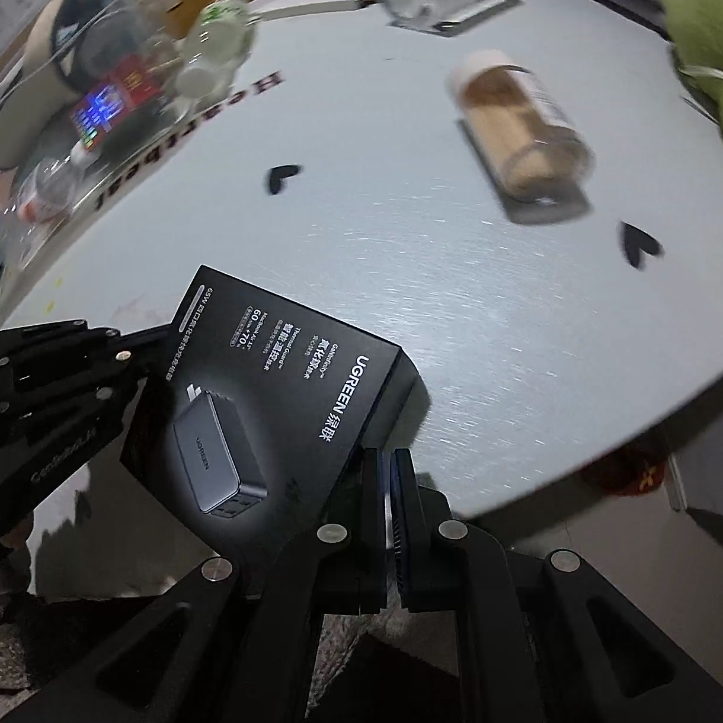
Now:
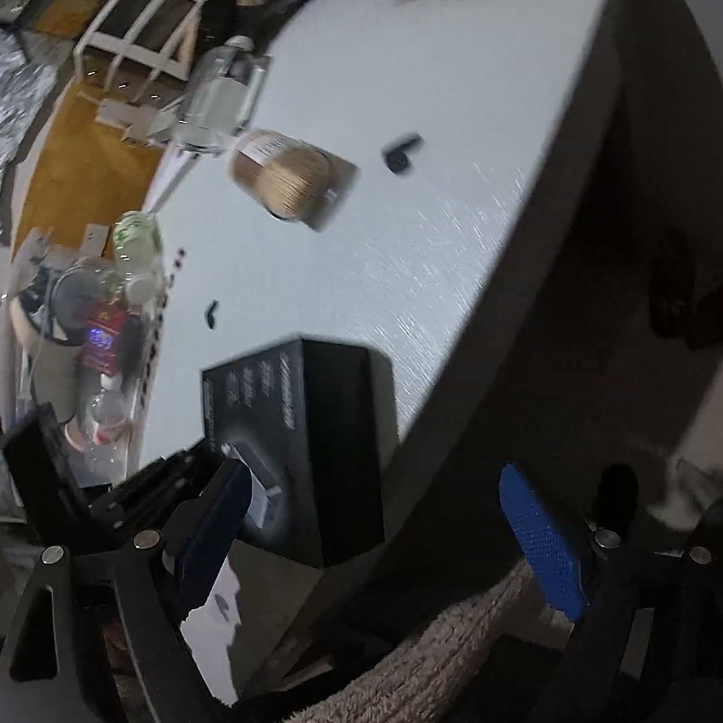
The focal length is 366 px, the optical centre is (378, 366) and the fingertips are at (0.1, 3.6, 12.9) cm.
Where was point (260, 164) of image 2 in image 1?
[538, 115]
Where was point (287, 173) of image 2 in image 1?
[547, 151]
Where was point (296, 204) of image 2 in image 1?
[523, 184]
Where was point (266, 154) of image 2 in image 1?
[553, 116]
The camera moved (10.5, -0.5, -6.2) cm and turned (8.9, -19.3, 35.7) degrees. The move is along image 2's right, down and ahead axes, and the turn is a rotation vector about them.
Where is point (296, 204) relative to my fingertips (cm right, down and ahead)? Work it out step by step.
Same point in image 1: (523, 184)
Lens distortion: significant, but it mostly cancels in the depth
Without the rotation = (523, 184) rotated by (-8.9, 19.3, -35.7) degrees = (526, 138)
Parallax in x = 526 − 296 = 230 px
Pixels from centre = 526 − 378 = 148 px
Depth = (focal length × move right − pixels from centre × move ahead) ÷ parallax = (366 × 10.5 − 148 × (-6.2)) ÷ 230 = (3843 − (-917.6)) ÷ 230 = 4760.6 ÷ 230 = 20.7 cm
Right of the camera ≈ -5.1 cm
Down from the camera ≈ -10.0 cm
From the fingertips = (right, down, depth) − fingertips = (-5.1, -10.0, 20.7) − (0.1, 3.6, 12.9) = (-5.2, -13.6, 7.8) cm
Is that point where the fingertips would close? no
